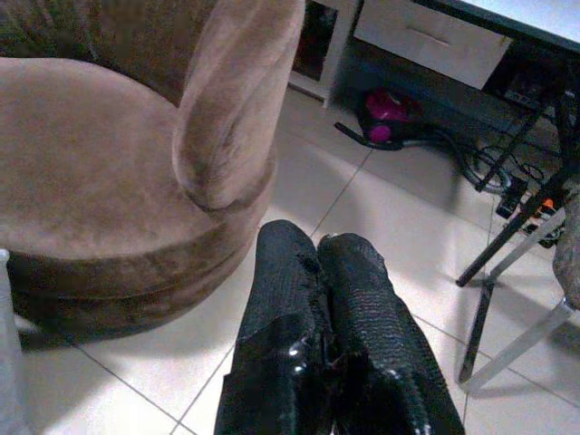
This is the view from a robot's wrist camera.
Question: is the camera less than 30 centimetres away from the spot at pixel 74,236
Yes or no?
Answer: no

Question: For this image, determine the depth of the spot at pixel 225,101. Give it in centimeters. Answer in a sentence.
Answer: That's 55.3 centimetres.

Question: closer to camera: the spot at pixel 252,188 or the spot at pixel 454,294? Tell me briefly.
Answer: The spot at pixel 252,188, I think.

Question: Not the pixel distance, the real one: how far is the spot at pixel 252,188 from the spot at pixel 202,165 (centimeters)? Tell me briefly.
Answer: 17.7 centimetres or so.

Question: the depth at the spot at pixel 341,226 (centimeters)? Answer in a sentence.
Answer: It's 124.5 centimetres away.

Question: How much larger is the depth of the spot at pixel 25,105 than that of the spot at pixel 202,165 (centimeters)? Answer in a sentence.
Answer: The gap is 11.1 centimetres.

